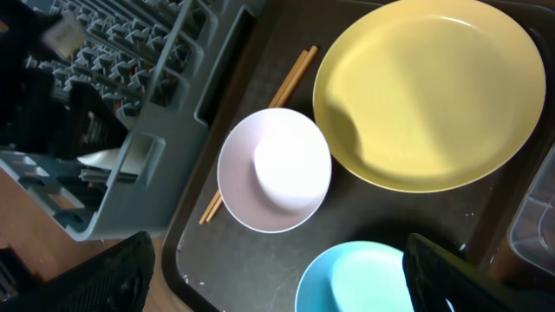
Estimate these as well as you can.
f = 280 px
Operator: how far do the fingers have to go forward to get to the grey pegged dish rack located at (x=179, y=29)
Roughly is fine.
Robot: 24 cm.
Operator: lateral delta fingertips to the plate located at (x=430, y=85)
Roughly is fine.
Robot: Right by 15 cm.
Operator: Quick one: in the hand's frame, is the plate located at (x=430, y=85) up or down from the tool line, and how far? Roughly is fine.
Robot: Up by 2 cm.
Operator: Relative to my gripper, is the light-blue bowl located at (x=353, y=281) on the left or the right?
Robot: Right.
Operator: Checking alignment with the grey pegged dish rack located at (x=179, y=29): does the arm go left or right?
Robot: Left.
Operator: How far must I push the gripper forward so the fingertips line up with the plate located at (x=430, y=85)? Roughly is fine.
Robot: 20 cm.
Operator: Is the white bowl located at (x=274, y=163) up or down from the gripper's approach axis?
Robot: Down.
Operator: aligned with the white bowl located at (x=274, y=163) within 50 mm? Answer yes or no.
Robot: No.
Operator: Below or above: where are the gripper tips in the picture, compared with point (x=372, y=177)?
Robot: Below.
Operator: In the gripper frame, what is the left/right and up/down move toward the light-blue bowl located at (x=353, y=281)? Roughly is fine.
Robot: Right by 7 cm, down by 15 cm.
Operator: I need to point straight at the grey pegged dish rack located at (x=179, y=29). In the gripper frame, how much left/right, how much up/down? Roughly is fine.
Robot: Left by 10 cm, up by 7 cm.
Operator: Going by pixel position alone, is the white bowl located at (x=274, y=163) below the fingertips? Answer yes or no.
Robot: No.
